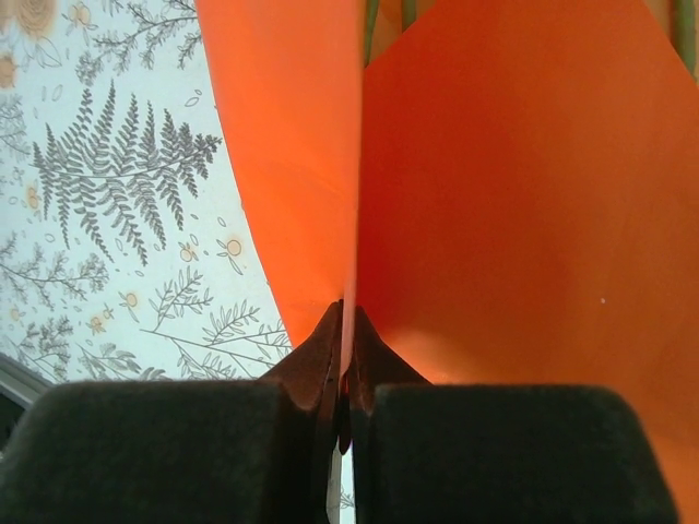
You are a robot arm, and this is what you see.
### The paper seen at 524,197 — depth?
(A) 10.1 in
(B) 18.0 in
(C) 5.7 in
(C)

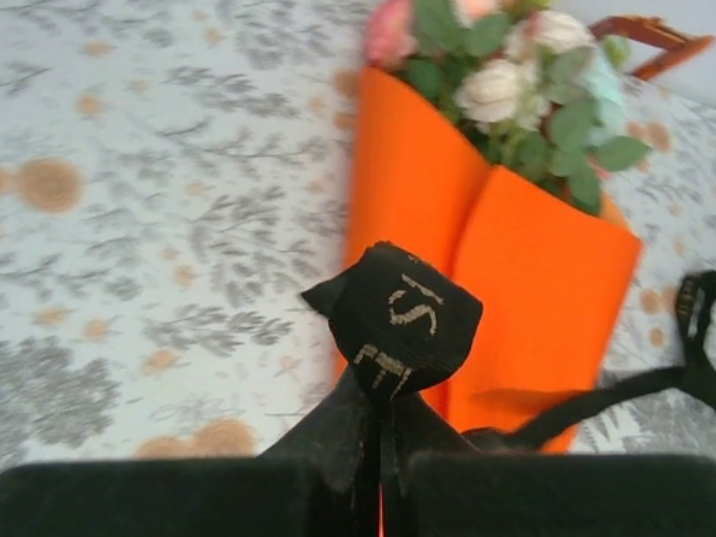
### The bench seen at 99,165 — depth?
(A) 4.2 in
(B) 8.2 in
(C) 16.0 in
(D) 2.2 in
(C)

